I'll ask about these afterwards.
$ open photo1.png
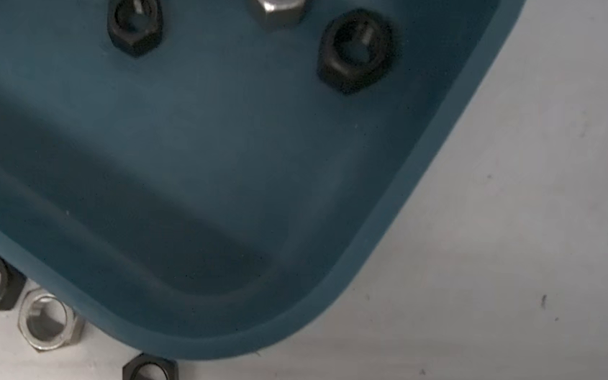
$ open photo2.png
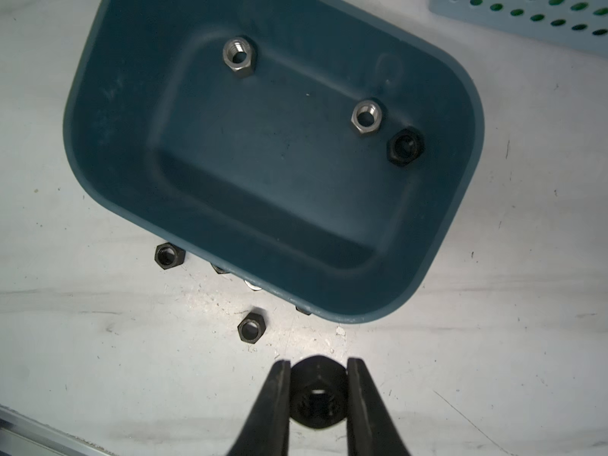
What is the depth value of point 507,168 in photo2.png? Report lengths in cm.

20.2 cm.

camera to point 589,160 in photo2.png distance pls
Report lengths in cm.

19.5 cm.

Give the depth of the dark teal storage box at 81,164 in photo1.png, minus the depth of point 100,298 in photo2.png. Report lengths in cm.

-5.4 cm.

